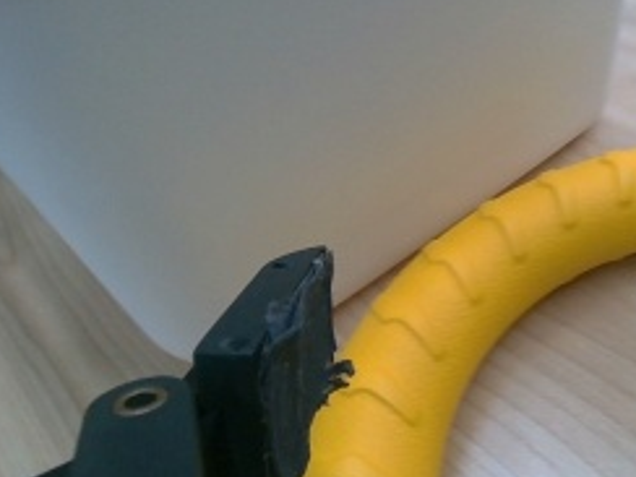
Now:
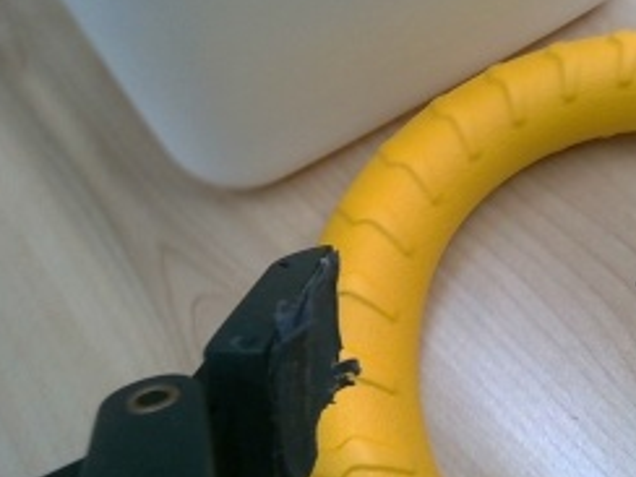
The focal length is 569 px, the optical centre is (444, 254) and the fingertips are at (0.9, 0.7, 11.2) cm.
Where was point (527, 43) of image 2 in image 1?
[517, 177]
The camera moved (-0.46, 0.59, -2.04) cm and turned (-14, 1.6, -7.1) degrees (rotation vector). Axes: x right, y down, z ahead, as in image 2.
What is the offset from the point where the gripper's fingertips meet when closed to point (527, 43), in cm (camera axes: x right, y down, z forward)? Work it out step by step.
Match in image 1: (517, 177)
Lens distortion: small
With the camera's turn undone = (517, 177) rotated by (14, -1.6, 7.1) degrees = (523, 38)
Parallax in y = 38 − 43 = -5 px, too small to triangulate
Depth ≈ 26.9 cm
Right of the camera = (x − centre x) × depth ÷ focal length = (527 − 444) × 26.9 ÷ 569 = 3.9 cm
Down from the camera = (y − centre y) × depth ÷ focal length = (43 − 254) × 26.9 ÷ 569 = -10.0 cm
Offset = (right, down, depth) − fingertips = (3.9, -10.0, 26.9) − (0.9, 0.7, 11.2) = (3.0, -10.7, 15.7) cm
Between the fingers? no
